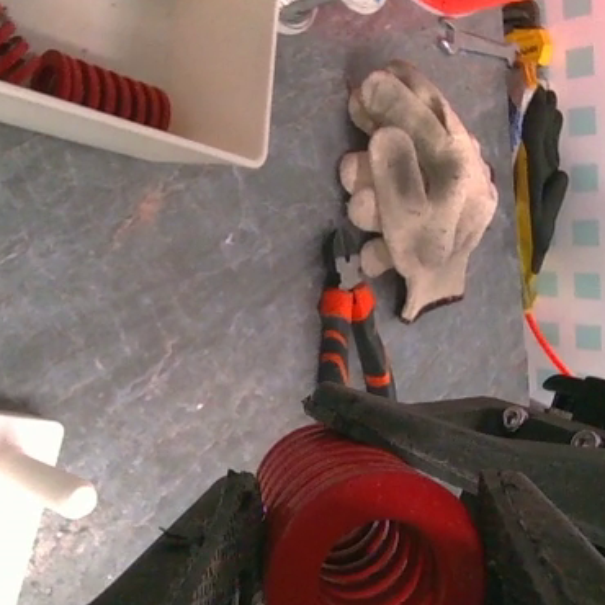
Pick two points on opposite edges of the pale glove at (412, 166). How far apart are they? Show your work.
Physical size ~ 17.8 cm
Edges: (387, 68), (447, 301)
Size in the image = sqrt((447 - 387)**2 + (301 - 68)**2) = 241 px
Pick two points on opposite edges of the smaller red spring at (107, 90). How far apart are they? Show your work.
Physical size ~ 5.6 cm
Edges: (39, 68), (171, 112)
Size in the image = sqrt((171 - 39)**2 + (112 - 68)**2) = 139 px
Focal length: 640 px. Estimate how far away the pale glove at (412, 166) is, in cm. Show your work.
Distance = focal length * physical size / size in the image = 640 * 17.8 / 241 = 47.3 cm
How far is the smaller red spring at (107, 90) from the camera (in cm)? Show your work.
Distance = focal length * physical size / size in the image = 640 * 5.6 / 139 = 25.8 cm
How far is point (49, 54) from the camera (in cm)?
25.6
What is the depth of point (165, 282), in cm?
32.9
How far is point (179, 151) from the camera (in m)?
0.273
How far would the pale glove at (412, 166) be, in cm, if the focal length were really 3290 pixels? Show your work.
Distance = focal length * physical size / size in the image = 3290 * 17.8 / 241 = 243.0 cm
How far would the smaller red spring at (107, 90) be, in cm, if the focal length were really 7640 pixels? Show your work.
Distance = focal length * physical size / size in the image = 7640 * 5.6 / 139 = 307.8 cm
